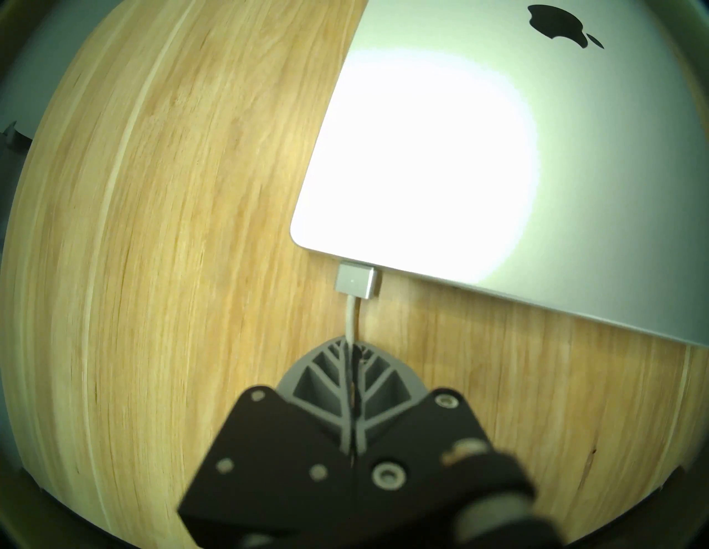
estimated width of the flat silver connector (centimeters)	1.7
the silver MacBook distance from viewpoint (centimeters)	10.4
